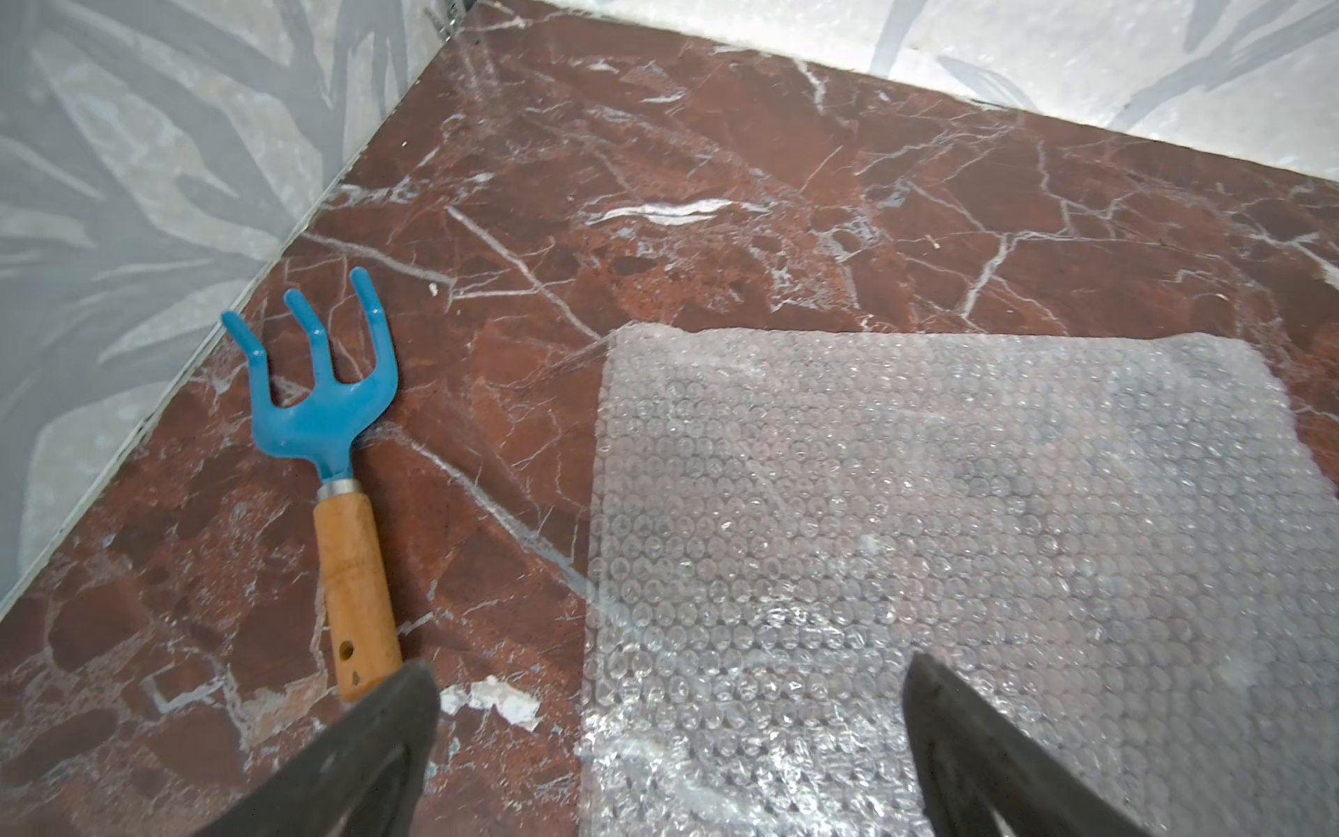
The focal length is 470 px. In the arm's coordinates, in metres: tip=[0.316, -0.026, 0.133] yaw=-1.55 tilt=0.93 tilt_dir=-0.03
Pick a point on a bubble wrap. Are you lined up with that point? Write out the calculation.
Bubble wrap: at (1053, 510)
Where the gripper would land, going straight down: (646, 672)
Offset right in the picture ≈ 0.211 m
Offset up in the picture ≈ 0.071 m
Picture right, in the arm's axes = (cos(yaw), sin(yaw)) = (cos(-1.55), sin(-1.55)) = (0.021, -1.000)
Picture up, in the arm's axes = (-sin(yaw), cos(yaw)) = (1.000, 0.021)
Move = offset right · picture right + offset up · picture up = 0.211 · (0.021, -1.000) + 0.071 · (1.000, 0.021) = (0.075, -0.210) m
Target = tip + move = (0.316, -0.026) + (0.075, -0.210) = (0.391, -0.236) m
Distance to move = √(0.075² + (-0.210)²) = 0.223 m
Lined up (within 0.02 m)? 0.223 ≥ 0.02, so no
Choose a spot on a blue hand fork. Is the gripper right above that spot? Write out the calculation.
Blue hand fork: at (309, 431)
Where the gripper would land, going straight down: (646, 672)
Offset right in the picture ≈ -0.170 m
Offset up in the picture ≈ 0.100 m
Picture right, in the arm's axes = (cos(yaw), sin(yaw)) = (cos(-1.55), sin(-1.55)) = (0.021, -1.000)
Picture up, in the arm's axes = (-sin(yaw), cos(yaw)) = (1.000, 0.021)
Move = offset right · picture right + offset up · picture up = -0.170 · (0.021, -1.000) + 0.100 · (1.000, 0.021) = (0.096, 0.172) m
Target = tip + move = (0.316, -0.026) + (0.096, 0.172) = (0.412, 0.146) m
Distance to move = √(0.096² + 0.172²) = 0.197 m
Lined up (within 0.02 m)? 0.197 ≥ 0.02, so no
